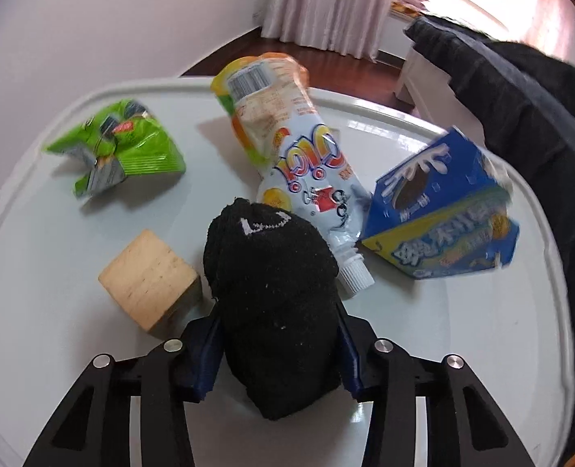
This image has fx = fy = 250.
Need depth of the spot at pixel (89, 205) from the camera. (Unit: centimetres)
Around 13.8cm.
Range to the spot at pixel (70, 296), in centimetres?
Roughly 10.4cm.
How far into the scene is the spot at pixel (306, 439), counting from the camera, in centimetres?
About 8.8cm.
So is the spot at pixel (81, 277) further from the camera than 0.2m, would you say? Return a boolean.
false
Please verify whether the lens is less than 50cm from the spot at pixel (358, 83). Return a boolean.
false
